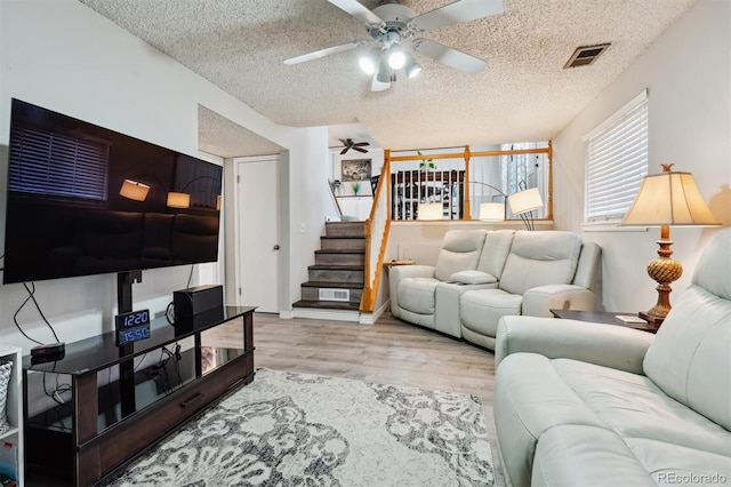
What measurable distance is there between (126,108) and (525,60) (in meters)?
2.80

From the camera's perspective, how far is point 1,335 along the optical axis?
5.10 ft

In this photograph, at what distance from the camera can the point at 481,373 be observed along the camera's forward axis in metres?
2.58

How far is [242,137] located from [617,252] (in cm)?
376

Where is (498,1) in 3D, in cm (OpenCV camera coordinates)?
(62, -112, 157)

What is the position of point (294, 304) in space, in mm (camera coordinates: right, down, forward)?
(-915, 783, 4340)

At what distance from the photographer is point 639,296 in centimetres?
243

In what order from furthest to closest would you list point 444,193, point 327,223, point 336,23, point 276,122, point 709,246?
point 444,193 → point 327,223 → point 276,122 → point 336,23 → point 709,246

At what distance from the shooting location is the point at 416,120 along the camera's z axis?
3924 mm

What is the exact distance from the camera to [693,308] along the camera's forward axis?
4.20ft

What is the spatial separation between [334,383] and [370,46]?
90.3 inches

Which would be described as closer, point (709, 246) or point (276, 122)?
point (709, 246)

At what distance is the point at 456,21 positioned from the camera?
5.74ft

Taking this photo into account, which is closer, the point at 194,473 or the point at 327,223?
the point at 194,473

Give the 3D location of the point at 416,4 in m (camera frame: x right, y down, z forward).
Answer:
(0.29, -1.34, 1.90)

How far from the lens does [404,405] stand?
6.75 feet

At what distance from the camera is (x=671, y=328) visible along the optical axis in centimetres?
133

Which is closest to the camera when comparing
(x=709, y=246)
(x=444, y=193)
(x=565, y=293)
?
(x=709, y=246)

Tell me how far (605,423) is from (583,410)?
85mm

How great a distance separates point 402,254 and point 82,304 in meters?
3.99

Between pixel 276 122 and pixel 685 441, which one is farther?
pixel 276 122

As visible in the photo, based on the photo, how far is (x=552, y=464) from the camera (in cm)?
80

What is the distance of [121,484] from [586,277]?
11.2 feet
